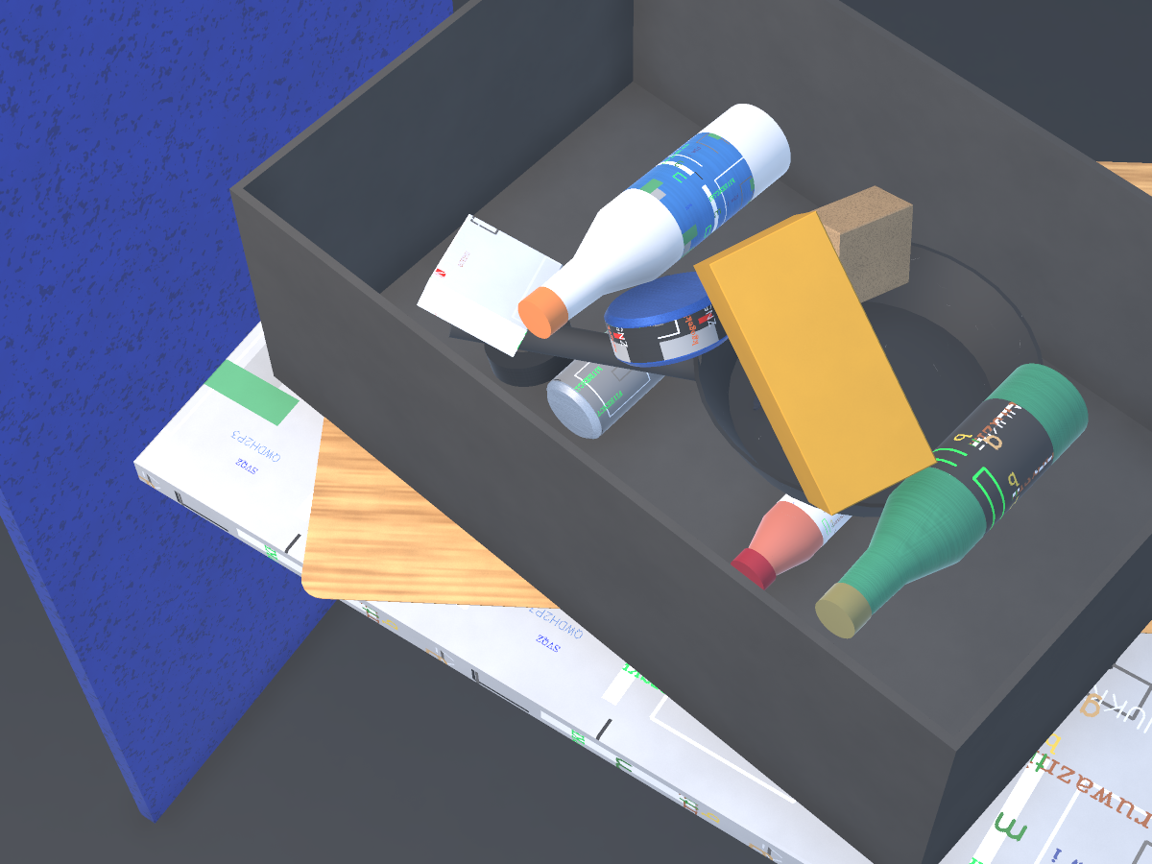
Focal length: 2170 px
Could you tell me how far apart the can at pixel (663, 322) and the bottle at pixel (960, 492) really are (metres)? Number only.
0.22
How far is the can at pixel (663, 322) from where the picture was taken (metres)? Number only.
1.41
In this image, is the spot at pixel (370, 290) over 0.9 metres away from the camera? (Y/N)
Y.
distance from camera to the bottle at pixel (960, 492) (metres)? Number only.
1.34
From the camera's point of view, is the box at pixel (871, 239) or the spot at pixel (245, 797) farther away?
spot at pixel (245, 797)
I want to know how far the spot at pixel (1029, 752) is from the box at pixel (871, 239). Measure in metres. Number only.
0.36
Which sits closer to the camera, the spot at pixel (161, 830) or the spot at pixel (561, 450), in this frame?
spot at pixel (561, 450)
